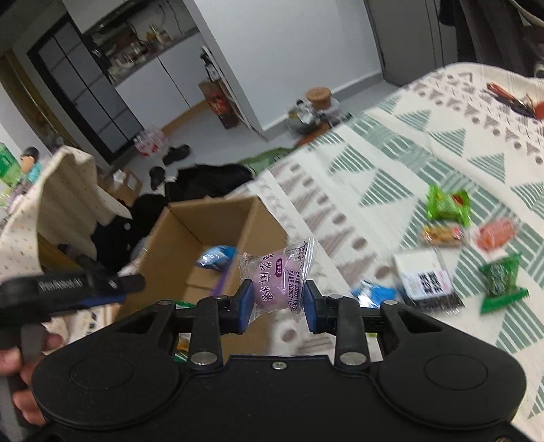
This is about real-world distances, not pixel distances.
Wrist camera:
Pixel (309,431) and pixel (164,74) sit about 249 cm from each other.
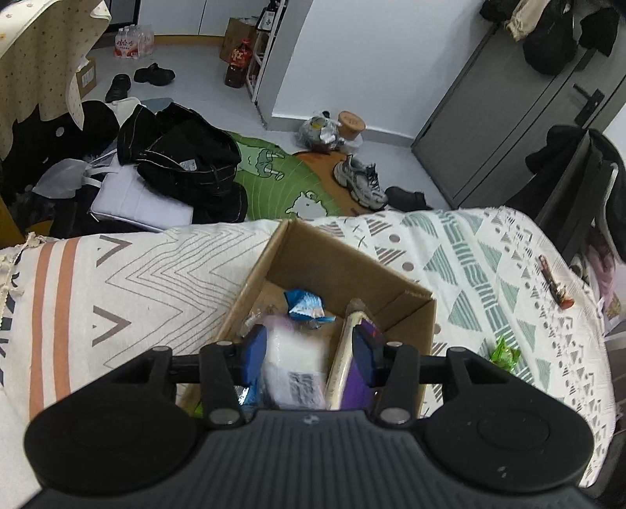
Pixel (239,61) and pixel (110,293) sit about 146 cm from each other.
